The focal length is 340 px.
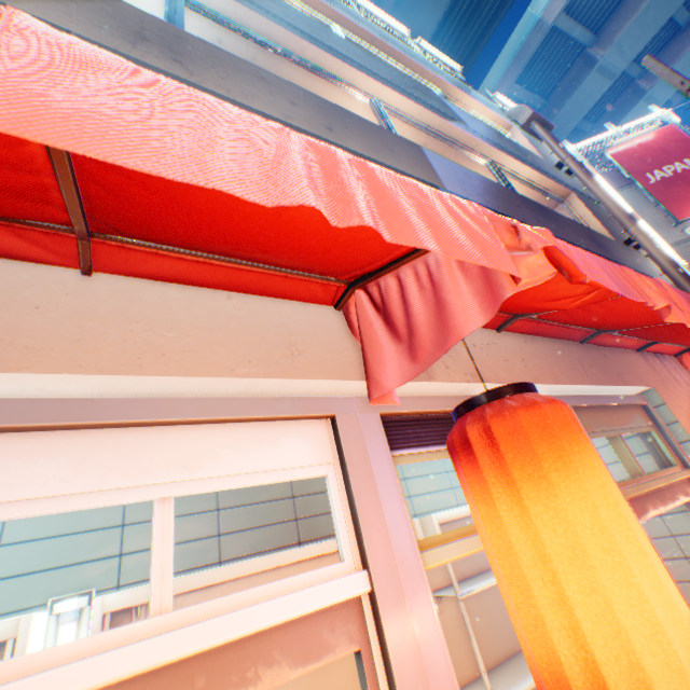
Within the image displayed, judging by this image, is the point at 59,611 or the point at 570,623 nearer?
the point at 570,623

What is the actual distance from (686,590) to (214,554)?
14.7ft

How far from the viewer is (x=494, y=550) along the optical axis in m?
1.05

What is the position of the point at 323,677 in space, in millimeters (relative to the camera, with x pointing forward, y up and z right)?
(2562, -2470, -156)

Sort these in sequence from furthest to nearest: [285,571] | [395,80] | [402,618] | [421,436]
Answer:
[395,80] > [285,571] > [421,436] > [402,618]

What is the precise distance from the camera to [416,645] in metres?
1.34

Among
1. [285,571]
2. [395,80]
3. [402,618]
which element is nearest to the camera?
[402,618]

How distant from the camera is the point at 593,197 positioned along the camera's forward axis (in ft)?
29.2

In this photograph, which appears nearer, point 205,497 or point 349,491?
point 349,491

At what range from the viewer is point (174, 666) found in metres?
1.06

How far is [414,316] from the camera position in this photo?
147 centimetres

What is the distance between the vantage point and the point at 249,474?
1462 millimetres

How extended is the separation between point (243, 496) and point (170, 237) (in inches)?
99.9

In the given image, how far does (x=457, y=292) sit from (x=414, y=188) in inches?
18.1

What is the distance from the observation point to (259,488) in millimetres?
3168

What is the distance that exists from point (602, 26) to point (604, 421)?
93.5 ft

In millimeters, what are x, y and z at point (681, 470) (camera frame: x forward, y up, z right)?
(3295, -1200, 3218)

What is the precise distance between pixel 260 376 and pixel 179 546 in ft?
6.65

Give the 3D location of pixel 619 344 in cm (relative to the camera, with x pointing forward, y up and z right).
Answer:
(376, 1, 299)

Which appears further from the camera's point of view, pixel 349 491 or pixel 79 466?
pixel 349 491

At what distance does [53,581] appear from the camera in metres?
2.26

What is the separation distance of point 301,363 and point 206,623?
101 cm

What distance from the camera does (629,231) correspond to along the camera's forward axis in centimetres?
753
